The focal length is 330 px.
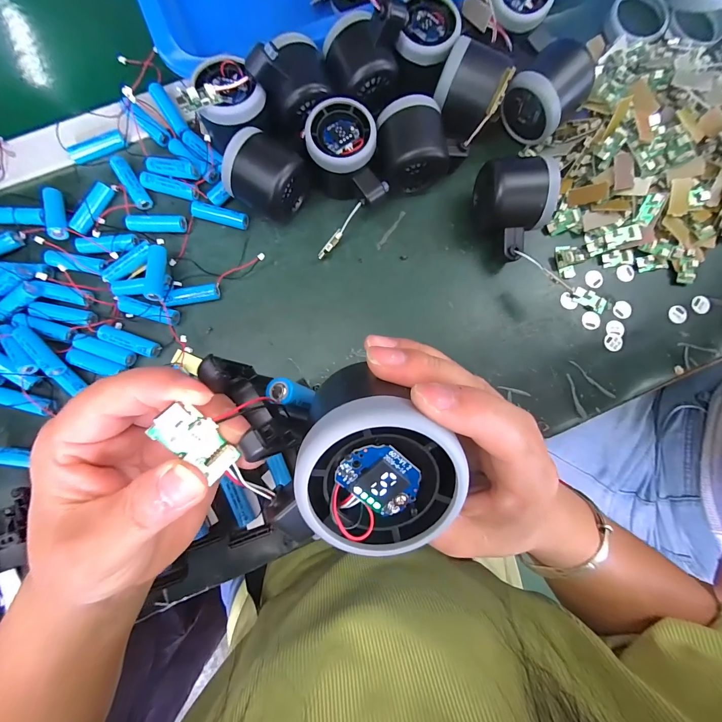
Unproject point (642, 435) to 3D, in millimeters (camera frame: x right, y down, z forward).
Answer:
(384, 102, 453)

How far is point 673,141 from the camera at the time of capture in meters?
0.283

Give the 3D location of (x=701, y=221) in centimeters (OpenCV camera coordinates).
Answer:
(30.8, -12.6, 30.0)

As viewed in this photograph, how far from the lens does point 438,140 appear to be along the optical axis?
0.925 feet

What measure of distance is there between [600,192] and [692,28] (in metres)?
0.233

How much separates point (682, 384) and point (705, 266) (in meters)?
0.217

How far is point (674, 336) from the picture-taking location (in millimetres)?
311

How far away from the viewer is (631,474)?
45.4 centimetres

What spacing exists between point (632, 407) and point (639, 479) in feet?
0.323

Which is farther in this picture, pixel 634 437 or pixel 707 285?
pixel 634 437

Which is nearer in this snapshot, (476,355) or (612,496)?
(476,355)

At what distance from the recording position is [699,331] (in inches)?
12.23

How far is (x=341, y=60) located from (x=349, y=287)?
0.625 ft

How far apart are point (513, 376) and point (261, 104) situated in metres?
0.320

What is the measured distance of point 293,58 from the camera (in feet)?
0.893

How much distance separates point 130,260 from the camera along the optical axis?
296mm

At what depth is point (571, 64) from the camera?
10.89 inches

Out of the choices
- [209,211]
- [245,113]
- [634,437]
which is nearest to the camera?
[245,113]

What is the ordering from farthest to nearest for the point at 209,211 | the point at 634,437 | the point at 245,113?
the point at 634,437, the point at 209,211, the point at 245,113

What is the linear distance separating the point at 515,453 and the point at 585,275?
28.8 centimetres

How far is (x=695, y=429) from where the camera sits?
0.408 metres

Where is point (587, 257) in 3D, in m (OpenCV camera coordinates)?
(0.217, -0.099, 0.317)

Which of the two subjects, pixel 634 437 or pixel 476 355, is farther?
pixel 634 437
